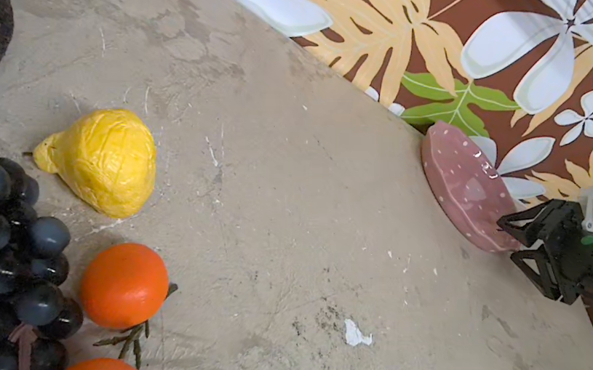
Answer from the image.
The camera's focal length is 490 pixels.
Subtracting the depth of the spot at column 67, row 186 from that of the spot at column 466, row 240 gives 29.3 cm.
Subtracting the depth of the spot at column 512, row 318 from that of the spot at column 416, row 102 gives 12.4 cm.
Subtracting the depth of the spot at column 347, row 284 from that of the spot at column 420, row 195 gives 17.5 cm.
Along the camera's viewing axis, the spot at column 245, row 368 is 30.1 cm out.
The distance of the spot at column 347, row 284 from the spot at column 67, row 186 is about 21.6 cm.
